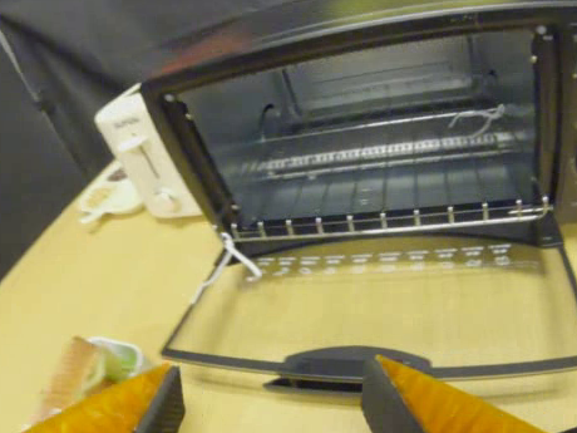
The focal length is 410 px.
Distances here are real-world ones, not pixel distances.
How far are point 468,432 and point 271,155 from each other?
1.206 ft

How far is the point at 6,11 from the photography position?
70.4cm

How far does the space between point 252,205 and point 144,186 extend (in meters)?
0.17

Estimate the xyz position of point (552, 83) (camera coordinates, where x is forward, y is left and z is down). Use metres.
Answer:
(0.199, -0.161, -0.092)

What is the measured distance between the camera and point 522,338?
22.1cm

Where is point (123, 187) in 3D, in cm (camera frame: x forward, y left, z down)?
(58.1, 24.7, -5.0)

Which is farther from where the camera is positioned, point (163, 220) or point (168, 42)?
point (168, 42)

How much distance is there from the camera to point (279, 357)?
0.875ft

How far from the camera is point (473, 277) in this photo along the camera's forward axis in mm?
277

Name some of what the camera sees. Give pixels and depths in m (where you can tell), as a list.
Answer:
- wire rack [388, 185]
- food [87, 369]
- white toaster [137, 153]: 0.418 m
- black toaster oven [413, 97]

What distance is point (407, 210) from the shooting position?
31.1 centimetres

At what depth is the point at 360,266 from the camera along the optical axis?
32.3cm

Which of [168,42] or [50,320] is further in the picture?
[168,42]

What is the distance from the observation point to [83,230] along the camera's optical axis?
530 mm

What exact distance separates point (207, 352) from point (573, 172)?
30.2 centimetres

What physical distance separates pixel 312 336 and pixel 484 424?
19.2 centimetres

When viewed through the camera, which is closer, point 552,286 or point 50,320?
point 552,286

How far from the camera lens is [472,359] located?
22.2cm
